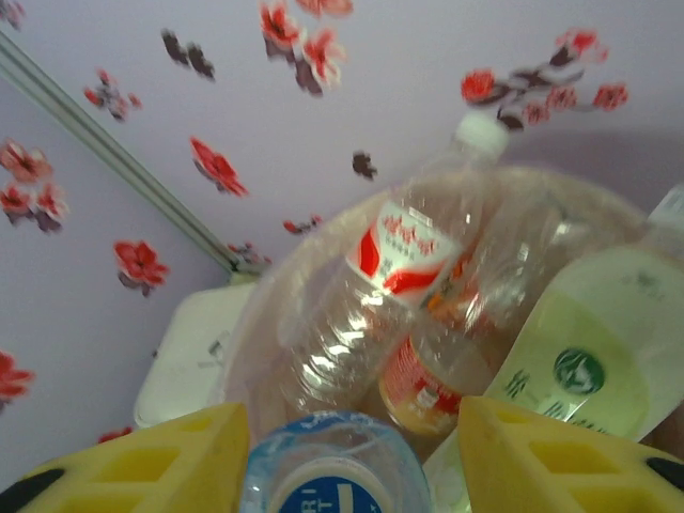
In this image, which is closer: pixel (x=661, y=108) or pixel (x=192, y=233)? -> pixel (x=661, y=108)
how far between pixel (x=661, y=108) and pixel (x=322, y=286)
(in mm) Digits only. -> 279
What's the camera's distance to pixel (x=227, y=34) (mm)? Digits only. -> 414
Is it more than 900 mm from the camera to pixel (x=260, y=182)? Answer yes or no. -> No
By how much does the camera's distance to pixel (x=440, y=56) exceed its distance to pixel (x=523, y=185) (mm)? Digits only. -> 89
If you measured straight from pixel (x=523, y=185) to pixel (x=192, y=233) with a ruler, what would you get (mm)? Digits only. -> 714
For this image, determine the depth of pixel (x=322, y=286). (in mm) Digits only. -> 321
